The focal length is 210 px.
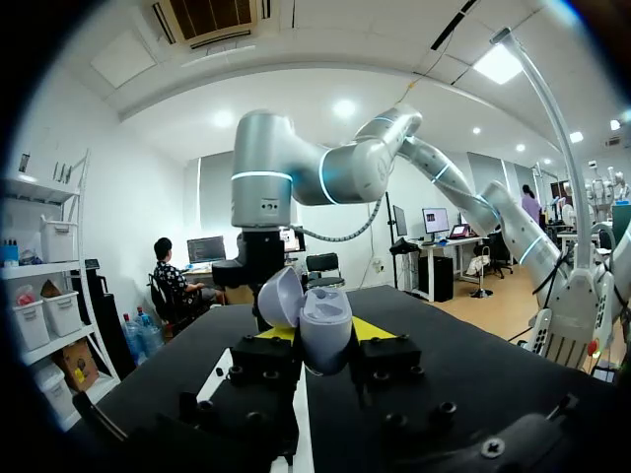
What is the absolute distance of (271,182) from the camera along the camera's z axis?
0.276 metres

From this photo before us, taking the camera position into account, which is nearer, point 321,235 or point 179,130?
point 179,130

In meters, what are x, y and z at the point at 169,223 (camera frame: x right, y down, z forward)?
(-2.198, -0.243, 2.323)

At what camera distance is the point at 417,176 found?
9.769 feet

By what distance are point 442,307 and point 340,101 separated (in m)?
2.591

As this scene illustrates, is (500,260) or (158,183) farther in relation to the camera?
(500,260)

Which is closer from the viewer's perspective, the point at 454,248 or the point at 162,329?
the point at 162,329

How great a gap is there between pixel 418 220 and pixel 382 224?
59.4 centimetres

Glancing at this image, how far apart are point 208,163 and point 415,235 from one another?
3.461 metres

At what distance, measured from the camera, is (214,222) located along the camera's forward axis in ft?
9.231

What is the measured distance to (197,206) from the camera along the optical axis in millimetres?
2787

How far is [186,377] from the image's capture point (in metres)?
0.233

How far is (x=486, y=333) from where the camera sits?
268mm

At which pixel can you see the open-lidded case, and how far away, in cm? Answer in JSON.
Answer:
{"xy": [328, 312], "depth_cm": 10.1}

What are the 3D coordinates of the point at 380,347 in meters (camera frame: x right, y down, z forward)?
(0.023, 0.045, 0.077)

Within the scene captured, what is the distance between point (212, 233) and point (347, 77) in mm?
2725

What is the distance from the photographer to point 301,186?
0.331 m

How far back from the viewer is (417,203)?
2978 millimetres
